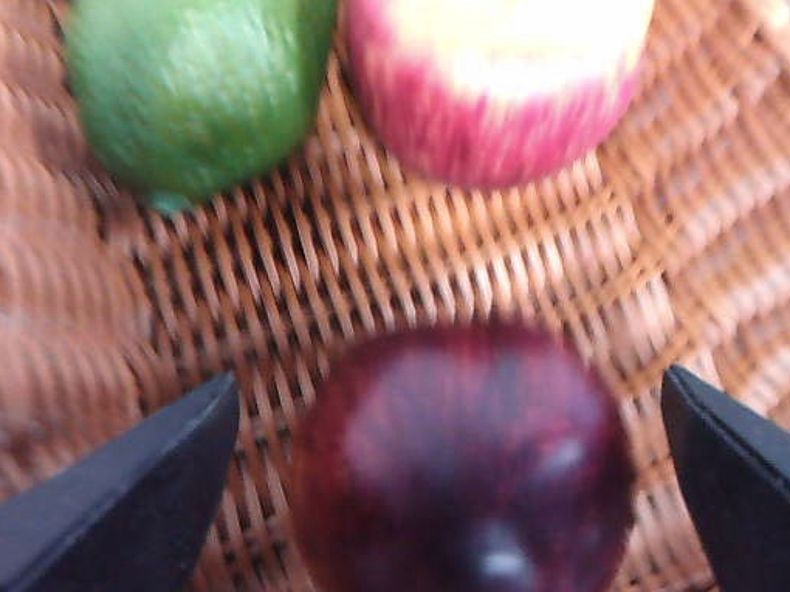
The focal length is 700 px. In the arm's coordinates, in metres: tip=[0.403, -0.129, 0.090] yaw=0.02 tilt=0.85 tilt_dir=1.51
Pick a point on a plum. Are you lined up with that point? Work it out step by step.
Plum: pixel (465, 459)
Going straight down, the gripper lands at: (458, 390)
Offset right in the picture ~ 0.001 m
Offset up in the picture ~ -0.014 m
Picture right, in the arm's axes = (cos(yaw), sin(yaw)) = (cos(0.02), sin(0.02)) = (1.000, 0.020)
Picture up, in the arm's axes = (-sin(yaw), cos(yaw)) = (-0.020, 1.000)
Move = offset right * picture right + offset up * picture up = 0.001 * (1.000, 0.020) + (-0.014) * (-0.020, 1.000) = (0.001, -0.014) m
Goal = tip + move = (0.403, -0.129) + (0.001, -0.014) = (0.404, -0.143) m
Length of the move = sqrt(0.001**2 + (-0.014)**2) = 0.014 m
Lined up (within 0.02 m)? 0.014 < 0.02, so yes
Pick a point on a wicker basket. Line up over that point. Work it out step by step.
Wicker basket: pixel (750, 236)
Going straight down, the gripper lands at: (458, 390)
Offset right in the picture ~ 0.074 m
Offset up in the picture ~ 0.045 m
Picture right, in the arm's axes = (cos(yaw), sin(yaw)) = (cos(0.02), sin(0.02)) = (1.000, 0.020)
Picture up, in the arm's axes = (-sin(yaw), cos(yaw)) = (-0.020, 1.000)
Move = offset right * picture right + offset up * picture up = 0.074 * (1.000, 0.020) + 0.045 * (-0.020, 1.000) = (0.073, 0.046) m
Goal = tip + move = (0.403, -0.129) + (0.073, 0.046) = (0.476, -0.083) m
Length of the move = sqrt(0.073**2 + 0.046**2) = 0.086 m
Lined up to begin with (within 0.02 m)? 0.086 >= 0.02, so no
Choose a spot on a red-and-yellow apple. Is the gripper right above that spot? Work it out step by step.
Red-and-yellow apple: pixel (504, 10)
Going straight down, the gripper lands at: (458, 390)
Offset right in the picture ~ 0.008 m
Offset up in the picture ~ 0.071 m
Picture right, in the arm's axes = (cos(yaw), sin(yaw)) = (cos(0.02), sin(0.02)) = (1.000, 0.020)
Picture up, in the arm's axes = (-sin(yaw), cos(yaw)) = (-0.020, 1.000)
Move = offset right * picture right + offset up * picture up = 0.008 * (1.000, 0.020) + 0.071 * (-0.020, 1.000) = (0.007, 0.071) m
Goal = tip + move = (0.403, -0.129) + (0.007, 0.071) = (0.410, -0.058) m
Length of the move = sqrt(0.007**2 + 0.071**2) = 0.071 m
Lined up (within 0.02 m)? 0.071 >= 0.02, so no
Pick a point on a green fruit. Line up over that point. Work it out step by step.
Green fruit: pixel (203, 28)
Going straight down, the gripper lands at: (458, 390)
Offset right in the picture ~ -0.052 m
Offset up in the picture ~ 0.071 m
Picture right, in the arm's axes = (cos(yaw), sin(yaw)) = (cos(0.02), sin(0.02)) = (1.000, 0.020)
Picture up, in the arm's axes = (-sin(yaw), cos(yaw)) = (-0.020, 1.000)
Move = offset right * picture right + offset up * picture up = -0.052 * (1.000, 0.020) + 0.071 * (-0.020, 1.000) = (-0.053, 0.070) m
Goal = tip + move = (0.403, -0.129) + (-0.053, 0.070) = (0.350, -0.059) m
Length of the move = sqrt((-0.053)**2 + 0.070**2) = 0.088 m
Lined up to begin with (within 0.02 m)? 0.088 >= 0.02, so no
